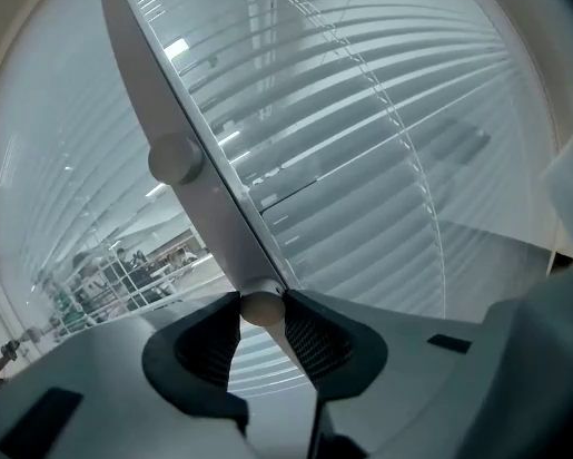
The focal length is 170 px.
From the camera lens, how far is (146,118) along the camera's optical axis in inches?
2.99

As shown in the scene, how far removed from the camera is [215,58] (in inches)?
4.35

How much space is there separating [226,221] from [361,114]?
0.561 ft

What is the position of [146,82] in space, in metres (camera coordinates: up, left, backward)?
(0.106, 0.099, -0.069)

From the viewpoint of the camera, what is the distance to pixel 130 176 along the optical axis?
0.134m

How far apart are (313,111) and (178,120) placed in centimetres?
12.3

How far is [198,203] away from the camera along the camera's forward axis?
0.301 ft

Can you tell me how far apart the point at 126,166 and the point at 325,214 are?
227mm

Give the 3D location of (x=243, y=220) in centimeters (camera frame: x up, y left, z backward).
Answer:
(0.5, 2.6, -9.7)

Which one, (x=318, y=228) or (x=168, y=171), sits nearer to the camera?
(x=168, y=171)

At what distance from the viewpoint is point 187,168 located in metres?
0.080

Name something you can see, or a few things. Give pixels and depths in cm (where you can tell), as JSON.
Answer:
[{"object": "pale round knob", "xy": [263, 309], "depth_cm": 9.6}, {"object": "round stud", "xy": [177, 159], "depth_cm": 7.8}, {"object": "grey frame bar", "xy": [144, 61]}]

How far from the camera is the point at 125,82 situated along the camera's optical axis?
0.064m

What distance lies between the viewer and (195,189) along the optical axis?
9.0 cm

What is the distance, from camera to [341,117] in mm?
147
